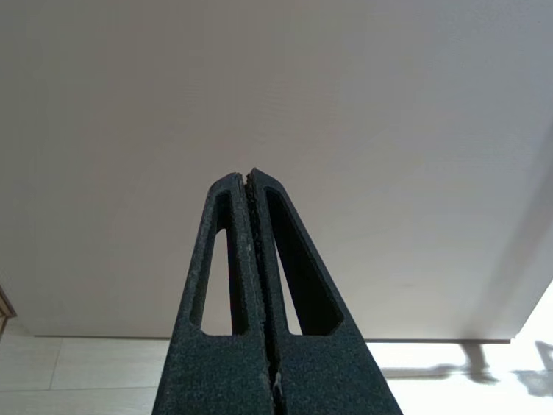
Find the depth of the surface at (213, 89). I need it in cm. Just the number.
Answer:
57.7
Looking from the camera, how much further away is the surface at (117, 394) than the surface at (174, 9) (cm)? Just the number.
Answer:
32.7
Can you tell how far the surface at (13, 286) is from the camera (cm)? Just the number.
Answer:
81.5
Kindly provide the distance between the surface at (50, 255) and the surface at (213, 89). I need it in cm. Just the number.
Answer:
42.1
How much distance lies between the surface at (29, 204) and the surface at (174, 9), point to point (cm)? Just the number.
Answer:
38.3
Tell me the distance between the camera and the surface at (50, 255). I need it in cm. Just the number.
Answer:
76.2
